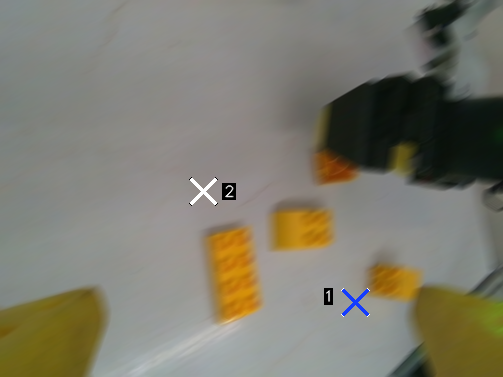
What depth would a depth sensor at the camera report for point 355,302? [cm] 31 cm
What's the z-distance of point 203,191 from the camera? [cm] 23 cm
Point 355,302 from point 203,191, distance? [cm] 20 cm
